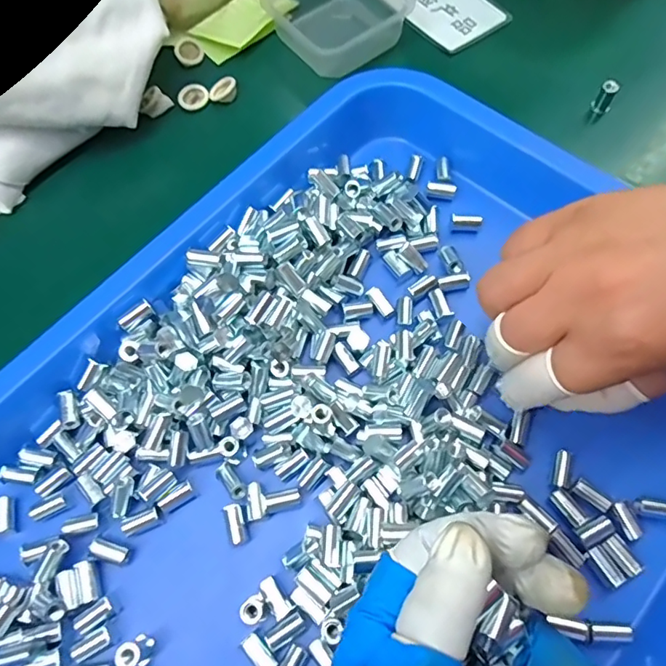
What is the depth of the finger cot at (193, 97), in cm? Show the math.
Opposite edges: (177, 97), (209, 97)
Physical span ≈ 2.1 cm
Span in pixels = 209 - 177 = 32 px
Focal length ≈ 530 px
Distance from the camera = focal length · physical span / span in pixels = 530 · 2.1 / 32 = 34.8 cm
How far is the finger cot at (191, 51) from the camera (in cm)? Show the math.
Opposite edges: (179, 41), (199, 64)
Physical span ≈ 2.1 cm
Span in pixels = √((199 - 179)² + (64 - 41)²) = 30 px
Distance from the camera = focal length · physical span / span in pixels = 530 · 2.1 / 30 = 37.1 cm
